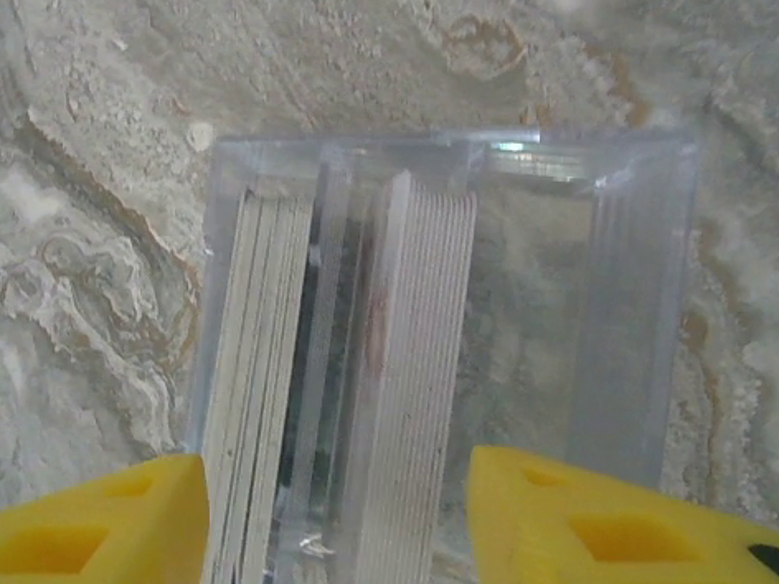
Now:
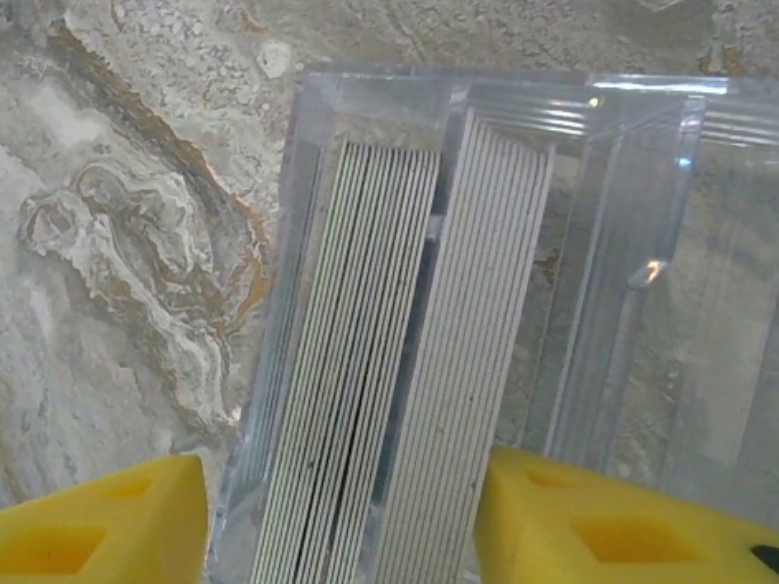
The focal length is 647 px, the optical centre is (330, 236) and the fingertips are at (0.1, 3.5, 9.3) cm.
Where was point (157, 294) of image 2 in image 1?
[112, 342]
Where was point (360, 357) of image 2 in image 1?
[262, 358]
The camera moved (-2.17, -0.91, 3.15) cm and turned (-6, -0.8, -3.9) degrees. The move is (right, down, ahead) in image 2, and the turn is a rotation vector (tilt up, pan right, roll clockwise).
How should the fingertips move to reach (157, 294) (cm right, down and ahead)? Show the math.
Same point in image 1: (112, 342)
Lens distortion: small
With the camera's turn undone = (112, 342) rotated by (6, 0.8, 3.9) degrees = (120, 259)
Disparity in x = 120 - 157 = -37 px
Pixels from centre = 120 - 330 = -210 px
Depth = (focal length * move right - pixels from centre * move ahead) / disparity = (647 * (-2.17) - (-210) * 3.15) / (-37) = (-1403.99 - (-661.5)) / (-37) = -742.49 / (-37) = 20.1 cm
Right of the camera = (x - centre x) * depth / focal length = (157 - 330) * 20.1 / 647 = -5.4 cm
Down from the camera = (y - centre y) * depth / focal length = (294 - 236) * 20.1 / 647 = 1.8 cm
From the fingertips = (right, down, depth) - fingertips = (-5.4, 1.8, 20.1) - (0.1, 3.5, 9.3) = (-5.5, -1.7, 10.8) cm
Would closing now pinch that exact spot? no
